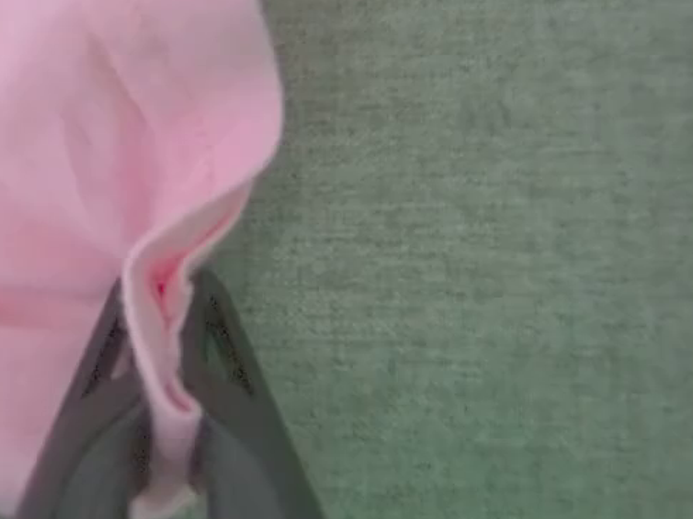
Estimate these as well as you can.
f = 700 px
measured depth of pixel <570, 294>: 107 mm
lens-to-pixel <522, 250> distance: 106 mm
camera-to-pixel <487, 319> distance: 105 mm
viewer distance to pixel <647, 126>: 109 mm
pixel <376, 179> depth from viewpoint: 105 mm
